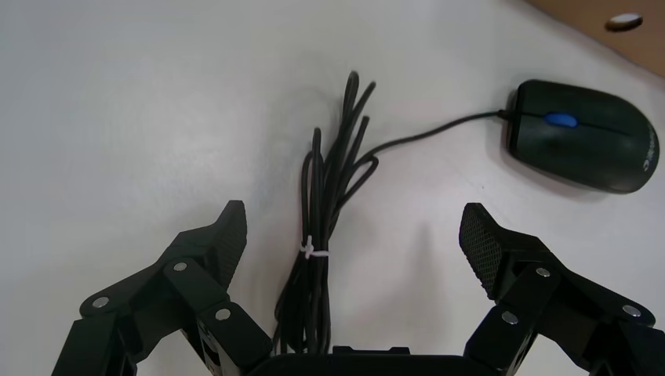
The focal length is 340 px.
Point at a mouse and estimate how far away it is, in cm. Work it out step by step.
Position in the image: (580, 133)
Opposite edges: (568, 180), (596, 91)
Size in the image = sqrt((596 - 568)^2 + (180 - 91)^2) = 93 px
Physical size ≈ 5.9 cm
Depth = focal length * physical size / size in the image = 340 * 5.9 / 93 = 21.6 cm
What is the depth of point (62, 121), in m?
0.16
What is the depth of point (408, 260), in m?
0.20
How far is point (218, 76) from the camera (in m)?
0.18
